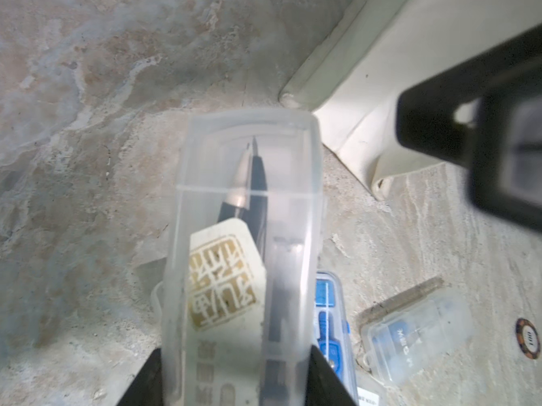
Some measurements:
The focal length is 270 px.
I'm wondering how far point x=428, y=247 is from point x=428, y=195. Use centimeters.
6.0 centimeters or so.
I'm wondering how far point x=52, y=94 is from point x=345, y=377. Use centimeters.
27.0 centimeters or so.
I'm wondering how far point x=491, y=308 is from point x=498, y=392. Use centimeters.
7.9 centimeters or so.
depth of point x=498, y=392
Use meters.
Approximately 0.318 meters.
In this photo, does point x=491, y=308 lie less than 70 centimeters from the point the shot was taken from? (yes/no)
yes
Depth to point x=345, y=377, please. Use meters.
0.196 meters, roughly.
